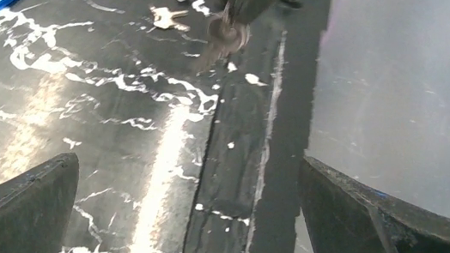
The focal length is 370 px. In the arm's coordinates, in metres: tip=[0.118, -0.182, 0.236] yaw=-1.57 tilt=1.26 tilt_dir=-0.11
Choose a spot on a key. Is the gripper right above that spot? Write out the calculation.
Key: pixel (164, 16)
Where the gripper would land: (105, 216)
Gap right in the image: about 0.046 m
Gap up in the image: about 0.227 m
Image right, in the arm's axes = (cos(yaw), sin(yaw)) = (cos(-1.57), sin(-1.57)) = (0.001, -1.000)
Image up, in the arm's axes = (-sin(yaw), cos(yaw)) = (1.000, 0.001)
Move = gap right * image right + gap up * image up = 0.046 * (0.001, -1.000) + 0.227 * (1.000, 0.001) = (0.227, -0.046) m
Target = tip + move = (0.118, -0.182) + (0.227, -0.046) = (0.345, -0.228) m
Length of the move = sqrt(0.227^2 + (-0.046)^2) = 0.232 m
Lined up (within 0.02 m)? 0.232 >= 0.02, so no
